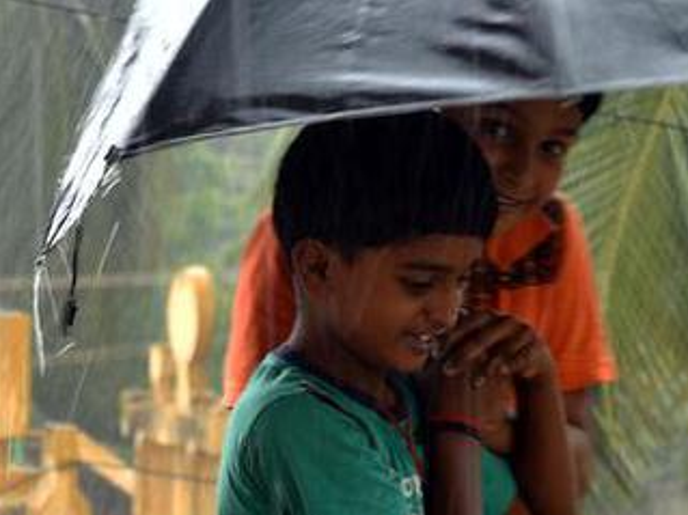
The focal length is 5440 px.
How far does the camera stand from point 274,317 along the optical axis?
596cm

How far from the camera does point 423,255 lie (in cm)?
547

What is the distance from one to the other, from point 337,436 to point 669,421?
1164 cm

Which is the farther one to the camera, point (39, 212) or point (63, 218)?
point (39, 212)

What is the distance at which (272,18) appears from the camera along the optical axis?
17.8ft

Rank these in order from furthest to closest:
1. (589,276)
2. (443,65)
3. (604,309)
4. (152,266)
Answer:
(152,266)
(604,309)
(589,276)
(443,65)

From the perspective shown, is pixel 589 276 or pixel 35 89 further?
pixel 35 89

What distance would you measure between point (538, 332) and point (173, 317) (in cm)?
1258

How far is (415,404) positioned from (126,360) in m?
16.5

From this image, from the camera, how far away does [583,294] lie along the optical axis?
6174 mm

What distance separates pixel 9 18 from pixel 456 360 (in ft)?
38.1

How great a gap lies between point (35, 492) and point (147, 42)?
12589mm

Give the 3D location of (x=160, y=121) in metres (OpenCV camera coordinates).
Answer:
(-0.18, -0.13, 5.27)

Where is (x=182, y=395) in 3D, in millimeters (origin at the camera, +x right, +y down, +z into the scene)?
(-582, 496, 19551)

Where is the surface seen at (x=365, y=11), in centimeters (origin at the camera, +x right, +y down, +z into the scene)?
(2, -24, 534)

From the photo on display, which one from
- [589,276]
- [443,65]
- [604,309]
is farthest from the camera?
[604,309]

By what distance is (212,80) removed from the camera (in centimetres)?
533

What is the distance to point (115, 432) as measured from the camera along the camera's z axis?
22804 mm

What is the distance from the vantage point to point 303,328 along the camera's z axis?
563 cm

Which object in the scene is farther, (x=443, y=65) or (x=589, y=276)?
(x=589, y=276)

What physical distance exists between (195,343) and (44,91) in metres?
1.75

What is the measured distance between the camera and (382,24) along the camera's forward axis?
531 cm

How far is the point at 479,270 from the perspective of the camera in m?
5.94
